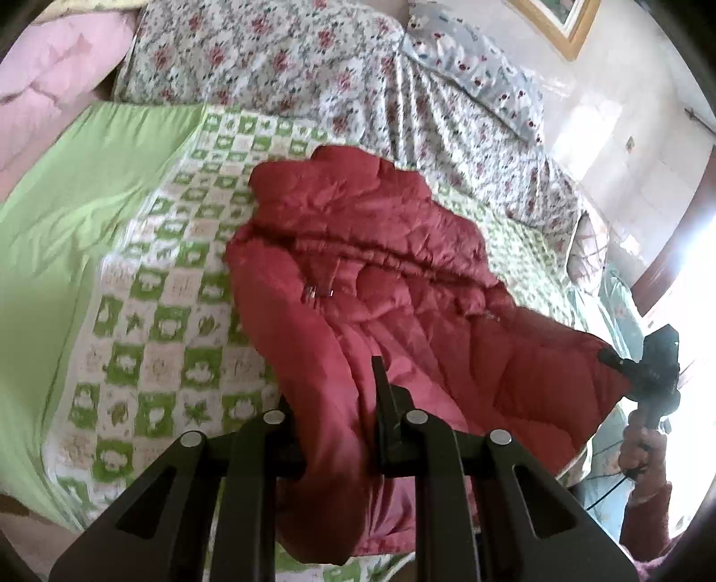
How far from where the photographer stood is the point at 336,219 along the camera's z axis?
34.7 cm

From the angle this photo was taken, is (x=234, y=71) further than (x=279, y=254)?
Yes

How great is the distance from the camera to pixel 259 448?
0.219 feet

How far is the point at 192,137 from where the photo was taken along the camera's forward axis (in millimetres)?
442

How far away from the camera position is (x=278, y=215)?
32.3 centimetres

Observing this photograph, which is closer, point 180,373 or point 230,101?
point 180,373

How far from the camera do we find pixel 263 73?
0.430 metres

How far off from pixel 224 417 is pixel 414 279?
312 mm

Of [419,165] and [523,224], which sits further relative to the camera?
[523,224]

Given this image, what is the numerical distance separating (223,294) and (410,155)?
58.9 cm

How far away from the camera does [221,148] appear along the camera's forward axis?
0.473 metres

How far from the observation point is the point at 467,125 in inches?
23.94

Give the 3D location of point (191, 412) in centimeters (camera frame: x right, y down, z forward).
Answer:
(-13.7, 10.6, 19.9)

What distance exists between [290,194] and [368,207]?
0.111 meters

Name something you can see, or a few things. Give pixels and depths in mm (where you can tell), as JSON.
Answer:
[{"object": "red quilted jacket", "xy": [381, 269], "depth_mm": 377}, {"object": "floral sheet", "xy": [291, 58], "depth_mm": 412}, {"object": "patterned pillow", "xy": [475, 63]}, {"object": "red sleeve", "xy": [649, 515]}, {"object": "green-and-white checked cover", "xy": [148, 314], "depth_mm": 235}, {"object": "plain green cloth", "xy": [81, 188]}]

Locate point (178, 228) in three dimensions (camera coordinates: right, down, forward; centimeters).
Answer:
(-22.4, -8.5, 31.3)

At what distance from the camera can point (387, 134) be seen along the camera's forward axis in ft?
1.927

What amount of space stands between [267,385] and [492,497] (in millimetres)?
230
